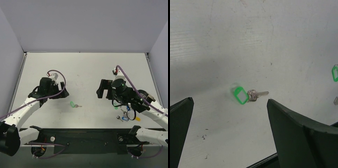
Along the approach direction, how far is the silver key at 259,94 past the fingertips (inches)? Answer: 4
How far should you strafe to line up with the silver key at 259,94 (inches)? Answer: right: 2
